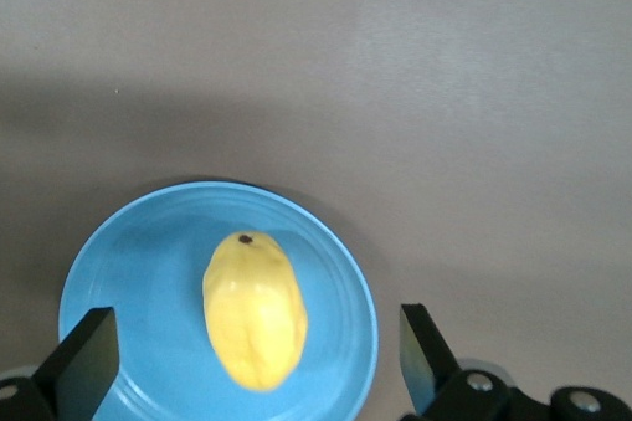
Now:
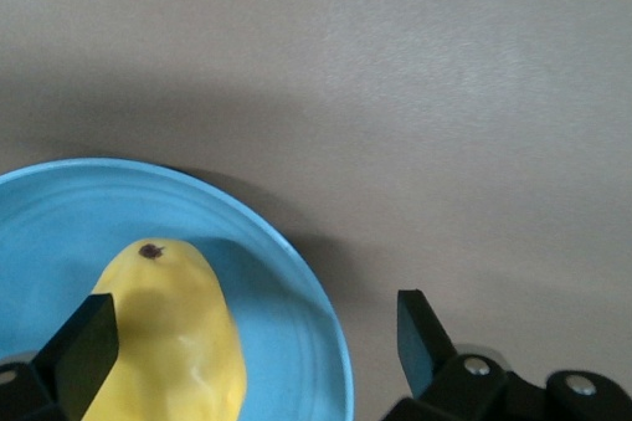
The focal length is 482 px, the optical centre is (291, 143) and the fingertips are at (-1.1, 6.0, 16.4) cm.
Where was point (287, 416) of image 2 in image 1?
[333, 349]
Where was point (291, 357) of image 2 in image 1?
[335, 308]
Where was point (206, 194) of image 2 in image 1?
[275, 201]
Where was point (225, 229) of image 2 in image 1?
[288, 224]
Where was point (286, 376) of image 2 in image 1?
[331, 322]
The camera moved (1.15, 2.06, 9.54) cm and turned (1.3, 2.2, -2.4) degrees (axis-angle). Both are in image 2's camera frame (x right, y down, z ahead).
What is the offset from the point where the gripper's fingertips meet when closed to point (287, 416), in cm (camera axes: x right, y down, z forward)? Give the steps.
Match in image 1: (333, 349)
Lens distortion: small
With the camera's turn undone = (333, 349) rotated by (-1.3, -2.2, 2.4) degrees = (306, 363)
Parallax in y = 363 − 416 = -53 px
Pixels from centre = 363 − 143 = 220 px
Depth = (focal length × move down − pixels from centre × move ahead) ÷ parallax = (482 × 2.06 − 220 × 9.54) ÷ (-53) = (992.92 − 2098.8) ÷ (-53) = -1105.88 ÷ (-53) = 20.9 cm
Right of the camera ≈ -0.2 cm
Down from the camera ≈ 12.0 cm
From the fingertips = (right, down, depth) − fingertips = (-0.2, 12.0, 20.9) − (-1.1, 6.0, 16.4) = (0.9, 6.0, 4.5) cm
Between the fingers? no
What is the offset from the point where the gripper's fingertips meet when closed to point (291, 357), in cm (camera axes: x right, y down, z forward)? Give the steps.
Match in image 1: (335, 308)
Lens distortion: small
With the camera's turn undone = (335, 308) rotated by (-1.3, -2.2, 2.4) degrees = (309, 321)
Parallax in y = 321 − 357 = -36 px
Pixels from centre = 321 − 143 = 178 px
Depth = (focal length × move down − pixels from centre × move ahead) ÷ parallax = (482 × 2.06 − 178 × 9.54) ÷ (-36) = (992.92 − 1698.12) ÷ (-36) = -705.2 ÷ (-36) = 19.6 cm
Right of the camera = (x − centre x) × depth ÷ focal length = (291 − 291) × 19.6 ÷ 482 = 0.0 cm
Down from the camera = (y − centre y) × depth ÷ focal length = (357 − 143) × 19.6 ÷ 482 = 8.7 cm
From the fingertips = (right, down, depth) − fingertips = (0.0, 8.7, 19.6) − (-1.1, 6.0, 16.4) = (1.1, 2.7, 3.2) cm
Between the fingers? no
